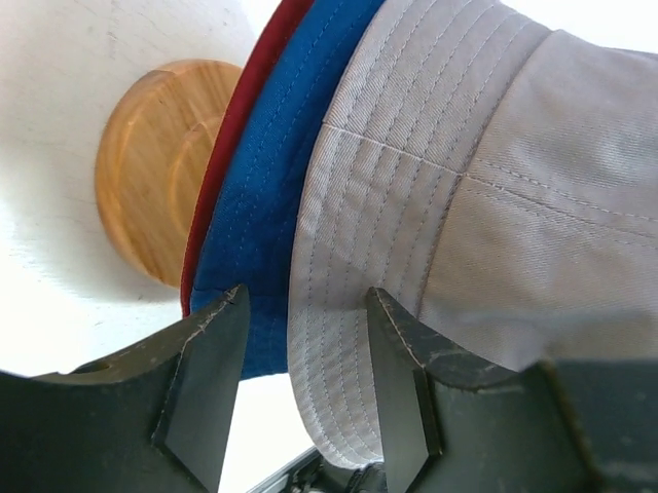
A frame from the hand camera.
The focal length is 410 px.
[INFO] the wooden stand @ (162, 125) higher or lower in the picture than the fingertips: higher
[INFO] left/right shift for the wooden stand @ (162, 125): left: 8 cm
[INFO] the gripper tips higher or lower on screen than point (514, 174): lower
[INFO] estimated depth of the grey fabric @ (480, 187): 12 cm
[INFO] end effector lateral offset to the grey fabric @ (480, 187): right: 5 cm
